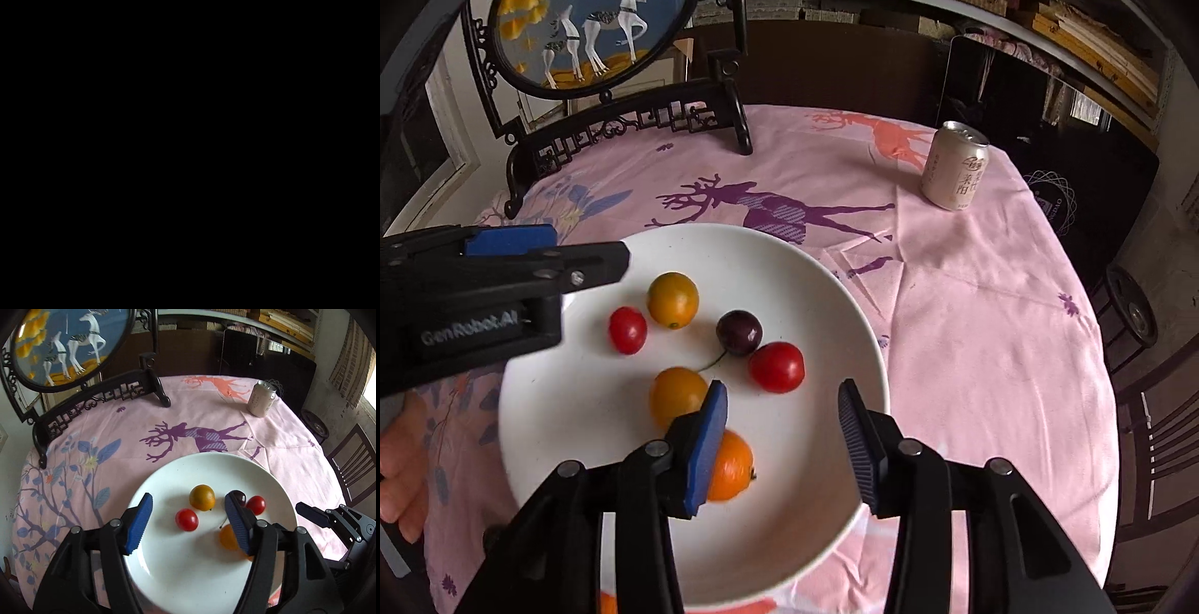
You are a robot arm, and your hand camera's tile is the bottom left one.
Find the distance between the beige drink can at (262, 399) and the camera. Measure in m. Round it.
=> 0.31 m.
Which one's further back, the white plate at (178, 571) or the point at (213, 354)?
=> The point at (213, 354).
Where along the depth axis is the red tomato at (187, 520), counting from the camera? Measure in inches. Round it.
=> 7 in.
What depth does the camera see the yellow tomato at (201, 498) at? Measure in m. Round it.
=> 0.18 m.
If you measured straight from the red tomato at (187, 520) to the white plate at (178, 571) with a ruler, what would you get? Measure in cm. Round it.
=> 8 cm.
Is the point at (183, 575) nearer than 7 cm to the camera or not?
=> No.
